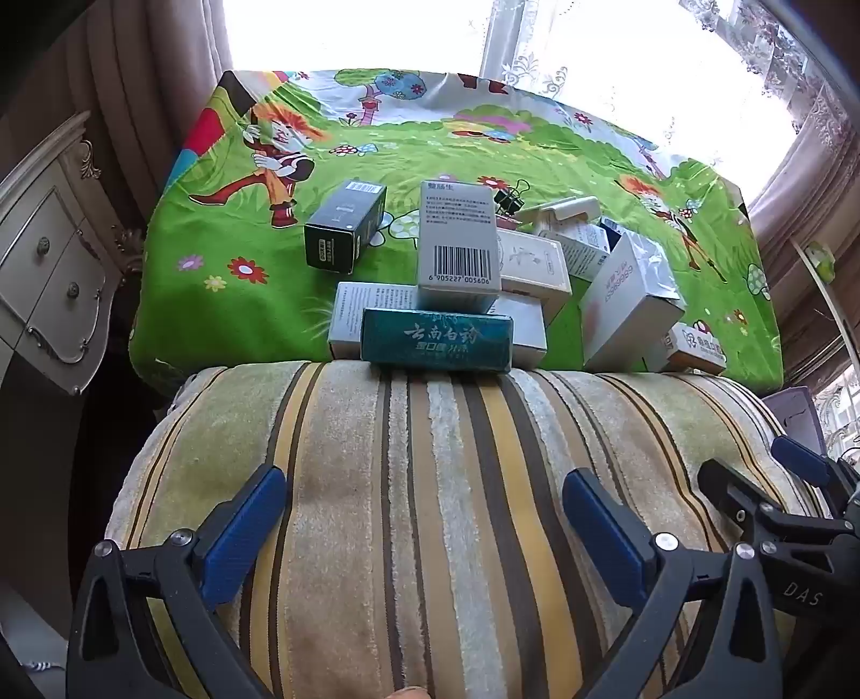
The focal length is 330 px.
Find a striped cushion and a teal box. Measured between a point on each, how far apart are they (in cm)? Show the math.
Striped cushion: at (430, 511), depth ≈ 10.3 cm
Teal box: at (436, 342), depth ≈ 15.1 cm
Offset in the image plane ≈ 6.0 cm
Depth offset = 15.1 - 10.3 = 4.8 cm
Distance = √(offset in the image plane² + depth offset²) = √(6.0² + 4.8²) = 7.7 cm
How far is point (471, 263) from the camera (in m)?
0.15
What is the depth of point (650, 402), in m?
0.15
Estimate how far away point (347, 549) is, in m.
0.09
